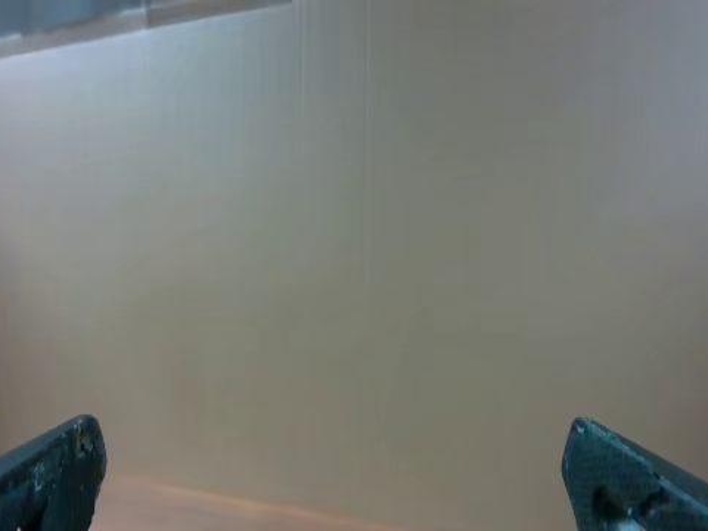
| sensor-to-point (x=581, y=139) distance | 22.4 in |
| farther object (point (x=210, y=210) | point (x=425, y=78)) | Point (x=210, y=210) |
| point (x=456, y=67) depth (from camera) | 23.7 in |
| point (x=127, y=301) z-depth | 30.5 in |
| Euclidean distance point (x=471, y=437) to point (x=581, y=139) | 15.6 in |
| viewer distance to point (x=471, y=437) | 25.0 in |
